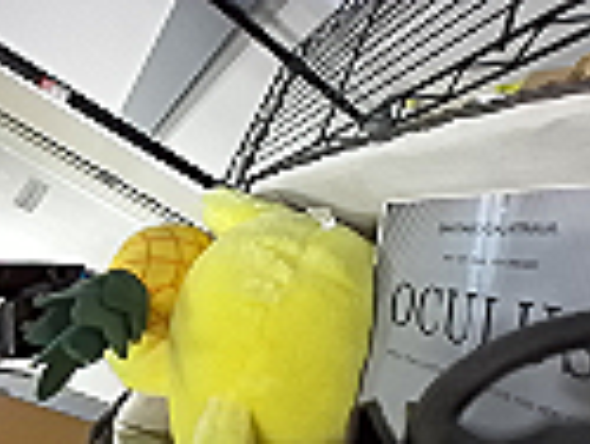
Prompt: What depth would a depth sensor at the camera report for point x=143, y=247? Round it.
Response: 32 cm.

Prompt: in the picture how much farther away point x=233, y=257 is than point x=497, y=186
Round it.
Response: 5 cm.

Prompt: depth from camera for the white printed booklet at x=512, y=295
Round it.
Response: 20 cm.

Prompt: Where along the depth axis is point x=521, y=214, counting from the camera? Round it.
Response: 21 cm.

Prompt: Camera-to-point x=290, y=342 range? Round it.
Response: 26 cm.

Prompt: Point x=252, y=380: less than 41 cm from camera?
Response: Yep.

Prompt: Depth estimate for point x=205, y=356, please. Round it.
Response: 26 cm.

